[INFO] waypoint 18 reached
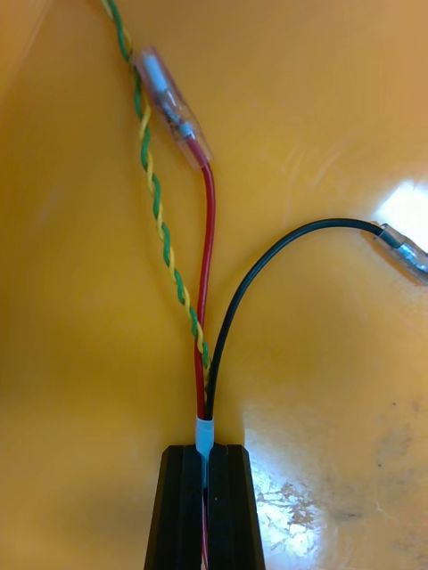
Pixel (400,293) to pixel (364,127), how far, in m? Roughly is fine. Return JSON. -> {"result_m": 0.04}
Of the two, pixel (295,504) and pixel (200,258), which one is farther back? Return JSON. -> {"result": "pixel (295,504)"}
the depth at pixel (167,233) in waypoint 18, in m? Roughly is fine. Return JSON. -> {"result_m": 0.08}
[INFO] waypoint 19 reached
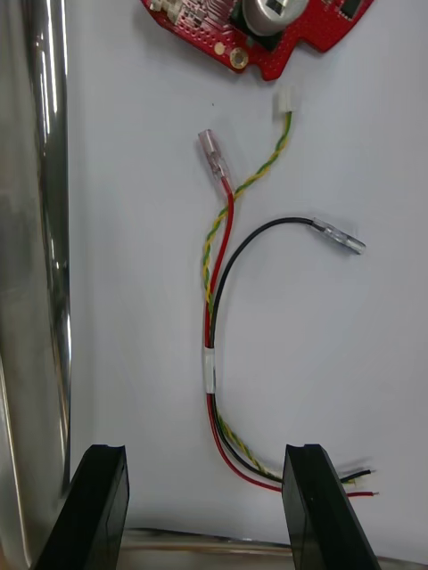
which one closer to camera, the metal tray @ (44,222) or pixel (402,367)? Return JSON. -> {"result": "metal tray @ (44,222)"}
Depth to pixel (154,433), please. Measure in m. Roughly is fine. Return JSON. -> {"result_m": 0.17}
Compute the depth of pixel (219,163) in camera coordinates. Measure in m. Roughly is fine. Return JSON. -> {"result_m": 0.13}
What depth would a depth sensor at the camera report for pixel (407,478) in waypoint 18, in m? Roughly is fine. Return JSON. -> {"result_m": 0.10}
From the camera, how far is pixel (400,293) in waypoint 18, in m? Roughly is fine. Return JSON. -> {"result_m": 0.09}
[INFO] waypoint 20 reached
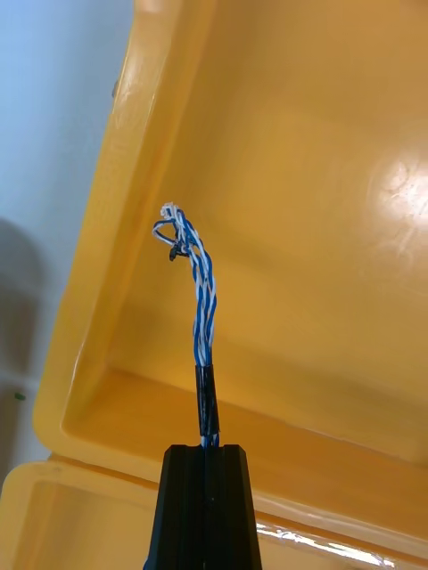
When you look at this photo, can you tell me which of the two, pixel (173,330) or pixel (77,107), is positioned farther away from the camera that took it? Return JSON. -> {"result": "pixel (173,330)"}
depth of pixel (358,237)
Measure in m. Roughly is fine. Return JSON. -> {"result_m": 0.22}
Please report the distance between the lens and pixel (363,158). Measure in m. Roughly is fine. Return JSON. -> {"result_m": 0.20}
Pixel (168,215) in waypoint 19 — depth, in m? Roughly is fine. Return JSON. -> {"result_m": 0.14}
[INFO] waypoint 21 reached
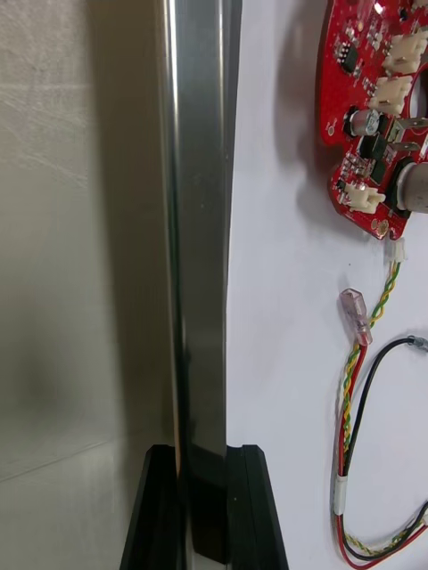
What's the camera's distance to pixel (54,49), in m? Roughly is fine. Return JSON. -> {"result_m": 0.08}
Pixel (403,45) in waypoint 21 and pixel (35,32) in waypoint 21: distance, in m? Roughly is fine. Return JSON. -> {"result_m": 0.10}
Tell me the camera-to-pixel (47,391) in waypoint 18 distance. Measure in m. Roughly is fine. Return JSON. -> {"result_m": 0.09}
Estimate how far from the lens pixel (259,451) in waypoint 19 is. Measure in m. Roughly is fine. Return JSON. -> {"result_m": 0.17}
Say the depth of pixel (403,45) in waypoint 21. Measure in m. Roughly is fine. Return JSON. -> {"result_m": 0.10}
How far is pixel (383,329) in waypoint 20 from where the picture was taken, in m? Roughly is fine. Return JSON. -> {"result_m": 0.24}
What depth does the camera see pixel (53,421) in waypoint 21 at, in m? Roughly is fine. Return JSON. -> {"result_m": 0.09}
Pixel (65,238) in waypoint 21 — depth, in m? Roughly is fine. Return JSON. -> {"result_m": 0.08}
